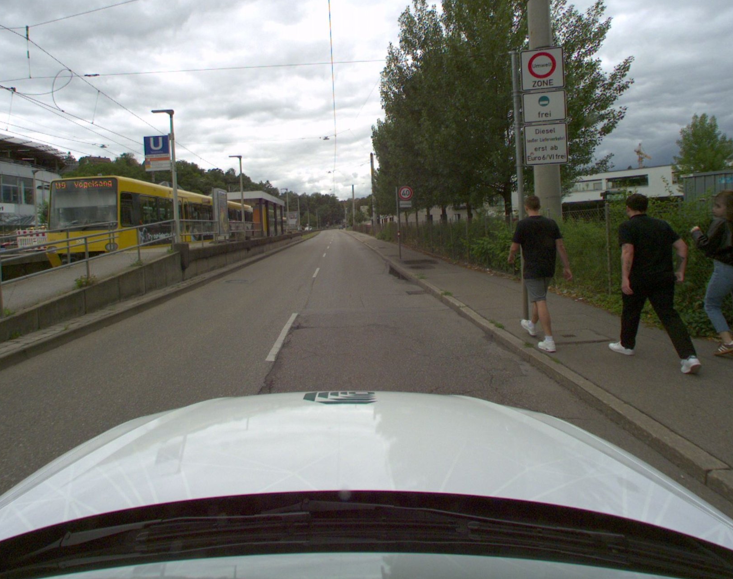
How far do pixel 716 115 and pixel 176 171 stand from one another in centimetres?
4853

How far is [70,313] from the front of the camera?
23.2 ft

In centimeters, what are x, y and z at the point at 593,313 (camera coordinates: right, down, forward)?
(341, 32, 702)

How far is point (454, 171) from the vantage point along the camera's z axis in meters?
15.0

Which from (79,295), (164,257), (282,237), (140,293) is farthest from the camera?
(282,237)

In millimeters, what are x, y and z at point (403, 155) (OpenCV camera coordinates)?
(1773, -6474, 20860)

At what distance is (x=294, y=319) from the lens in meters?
7.72

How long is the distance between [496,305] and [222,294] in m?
6.44

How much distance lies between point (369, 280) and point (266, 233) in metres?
16.4

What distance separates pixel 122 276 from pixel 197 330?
3.15 metres

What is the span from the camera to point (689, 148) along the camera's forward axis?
4100 centimetres

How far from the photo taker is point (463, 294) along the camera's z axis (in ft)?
30.7

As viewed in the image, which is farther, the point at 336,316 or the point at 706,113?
the point at 706,113

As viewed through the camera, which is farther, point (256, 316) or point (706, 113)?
point (706, 113)

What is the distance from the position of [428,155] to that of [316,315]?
28.3 feet

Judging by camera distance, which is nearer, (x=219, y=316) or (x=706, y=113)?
(x=219, y=316)

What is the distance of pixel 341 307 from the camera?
9.01m

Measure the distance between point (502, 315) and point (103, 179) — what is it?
13.1m

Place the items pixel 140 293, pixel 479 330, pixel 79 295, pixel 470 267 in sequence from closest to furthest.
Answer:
1. pixel 479 330
2. pixel 79 295
3. pixel 140 293
4. pixel 470 267

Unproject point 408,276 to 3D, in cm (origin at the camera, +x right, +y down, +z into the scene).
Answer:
(127, -43, 1376)

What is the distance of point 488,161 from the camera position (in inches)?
677

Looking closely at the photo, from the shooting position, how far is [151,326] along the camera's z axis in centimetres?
725

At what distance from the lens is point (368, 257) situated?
22.5m
